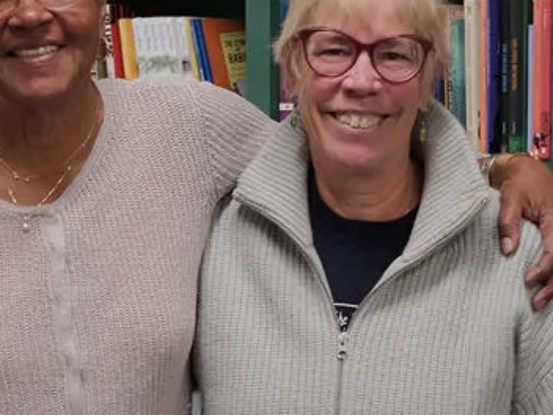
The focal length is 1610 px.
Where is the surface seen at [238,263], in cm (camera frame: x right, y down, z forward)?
(-4, 6, 166)

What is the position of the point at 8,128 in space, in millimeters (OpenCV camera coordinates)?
(-282, -84, 1686)

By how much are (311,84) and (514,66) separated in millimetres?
958

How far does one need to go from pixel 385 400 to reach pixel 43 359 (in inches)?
13.4

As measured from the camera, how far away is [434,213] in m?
1.62

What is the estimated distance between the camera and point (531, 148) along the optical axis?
2483 mm

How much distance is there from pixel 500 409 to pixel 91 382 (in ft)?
1.32

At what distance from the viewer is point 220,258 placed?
1673 millimetres

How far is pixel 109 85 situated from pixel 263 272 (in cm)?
29

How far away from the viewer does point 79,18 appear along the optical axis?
1.63 meters

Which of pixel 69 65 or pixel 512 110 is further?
pixel 512 110

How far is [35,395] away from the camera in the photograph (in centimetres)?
159

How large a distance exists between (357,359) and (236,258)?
0.57 feet

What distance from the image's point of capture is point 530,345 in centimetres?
160

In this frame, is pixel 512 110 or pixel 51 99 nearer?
pixel 51 99

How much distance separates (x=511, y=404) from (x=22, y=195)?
54 centimetres

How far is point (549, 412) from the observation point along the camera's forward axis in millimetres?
1603

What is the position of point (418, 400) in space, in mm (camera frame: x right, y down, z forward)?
(137, 186, 1563)

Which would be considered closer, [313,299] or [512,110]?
[313,299]

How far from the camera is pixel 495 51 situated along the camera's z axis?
2545mm

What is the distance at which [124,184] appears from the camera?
167 centimetres
